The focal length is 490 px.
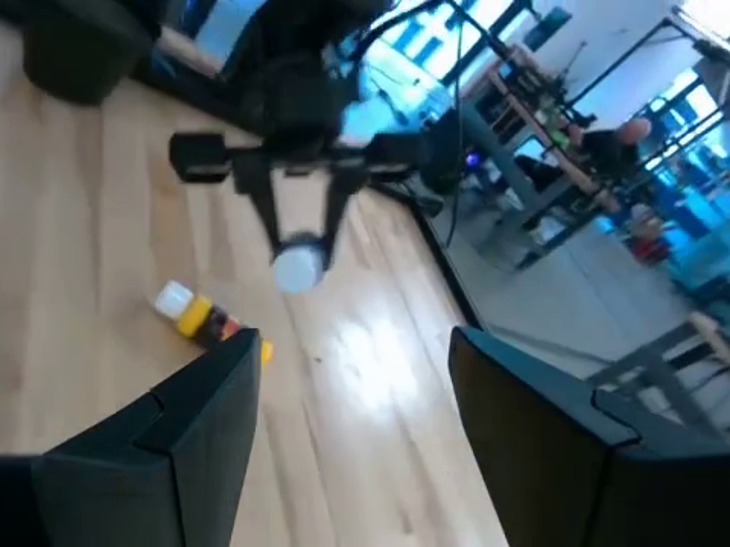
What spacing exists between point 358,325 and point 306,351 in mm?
101

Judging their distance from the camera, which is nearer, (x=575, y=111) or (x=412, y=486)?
(x=412, y=486)

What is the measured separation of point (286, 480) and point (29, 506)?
1.222 feet

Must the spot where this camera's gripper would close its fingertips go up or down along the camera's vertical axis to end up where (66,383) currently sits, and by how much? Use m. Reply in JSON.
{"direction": "down", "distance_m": 0.054}

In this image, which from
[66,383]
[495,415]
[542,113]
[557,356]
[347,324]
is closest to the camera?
[495,415]

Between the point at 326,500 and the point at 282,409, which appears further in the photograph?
the point at 282,409

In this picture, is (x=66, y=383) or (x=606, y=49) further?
(x=606, y=49)

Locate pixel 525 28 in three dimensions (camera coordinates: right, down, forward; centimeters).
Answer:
(126.6, -195.1, 404.2)

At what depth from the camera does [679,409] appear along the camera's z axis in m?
2.93

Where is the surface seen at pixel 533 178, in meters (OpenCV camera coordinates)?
(1.194, -0.682, 3.675)

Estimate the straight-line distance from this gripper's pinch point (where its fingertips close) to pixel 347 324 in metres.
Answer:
0.45

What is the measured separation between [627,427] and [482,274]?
345.2cm

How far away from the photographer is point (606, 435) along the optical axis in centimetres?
6.7

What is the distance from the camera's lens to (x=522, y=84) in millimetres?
3889

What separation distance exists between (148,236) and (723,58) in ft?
15.47

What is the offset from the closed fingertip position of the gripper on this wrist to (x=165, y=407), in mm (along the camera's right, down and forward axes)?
(-29, 1, -42)

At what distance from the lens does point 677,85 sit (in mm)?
3929

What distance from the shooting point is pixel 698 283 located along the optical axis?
162.51 inches

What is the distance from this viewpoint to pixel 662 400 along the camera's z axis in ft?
10.43

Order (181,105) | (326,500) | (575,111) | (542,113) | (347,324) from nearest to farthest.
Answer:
(326,500), (347,324), (181,105), (542,113), (575,111)

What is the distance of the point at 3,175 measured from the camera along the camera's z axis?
365 mm

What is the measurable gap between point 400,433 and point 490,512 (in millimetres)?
127

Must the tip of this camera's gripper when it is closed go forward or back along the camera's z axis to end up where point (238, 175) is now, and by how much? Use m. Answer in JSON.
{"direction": "forward", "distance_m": 0.235}

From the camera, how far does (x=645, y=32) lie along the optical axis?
3.96m

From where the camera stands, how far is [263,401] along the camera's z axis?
40.8 centimetres

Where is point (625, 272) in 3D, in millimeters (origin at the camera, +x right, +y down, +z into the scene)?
(2176, -7, 4364)

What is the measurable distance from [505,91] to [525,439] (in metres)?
4.11
